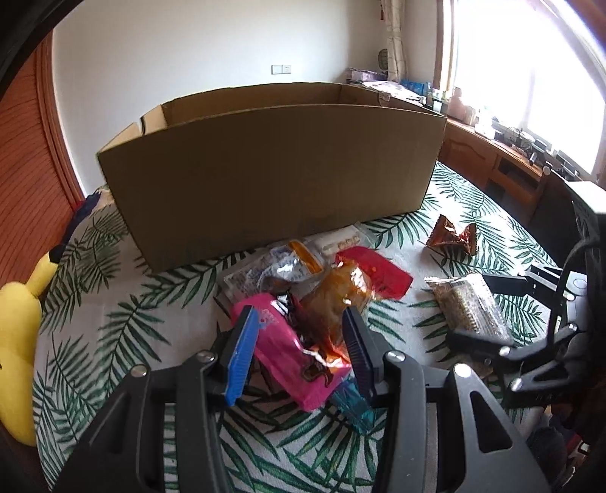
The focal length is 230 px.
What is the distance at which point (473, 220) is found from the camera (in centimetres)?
25.4

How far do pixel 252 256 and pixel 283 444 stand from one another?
14.9cm

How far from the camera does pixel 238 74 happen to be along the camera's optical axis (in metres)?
1.394

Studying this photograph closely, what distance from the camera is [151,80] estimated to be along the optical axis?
3.635 feet

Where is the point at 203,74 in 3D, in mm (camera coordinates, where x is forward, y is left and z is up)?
(1274, 751, 1358)

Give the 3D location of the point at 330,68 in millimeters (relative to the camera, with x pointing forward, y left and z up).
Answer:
(1597, -259, 1640)

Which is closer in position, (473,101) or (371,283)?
(371,283)

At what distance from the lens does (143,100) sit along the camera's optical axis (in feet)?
3.893

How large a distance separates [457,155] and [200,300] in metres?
1.438

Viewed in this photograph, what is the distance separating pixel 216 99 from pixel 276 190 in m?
0.238

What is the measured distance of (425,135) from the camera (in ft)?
0.592

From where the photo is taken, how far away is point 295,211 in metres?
0.196

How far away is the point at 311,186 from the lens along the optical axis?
18.2 centimetres

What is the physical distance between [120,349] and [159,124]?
0.271 metres

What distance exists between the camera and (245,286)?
0.534 feet

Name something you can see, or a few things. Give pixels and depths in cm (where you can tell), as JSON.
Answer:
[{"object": "open cardboard box", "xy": [273, 167], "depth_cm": 15.7}, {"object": "red packet", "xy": [378, 273], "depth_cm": 15.6}, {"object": "orange-brown clear packet", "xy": [333, 299]}, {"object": "yellow plush toy", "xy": [19, 341]}, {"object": "pink packet", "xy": [280, 341], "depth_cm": 11.8}]

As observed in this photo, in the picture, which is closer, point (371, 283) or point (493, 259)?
point (371, 283)

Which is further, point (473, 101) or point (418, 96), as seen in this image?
point (418, 96)
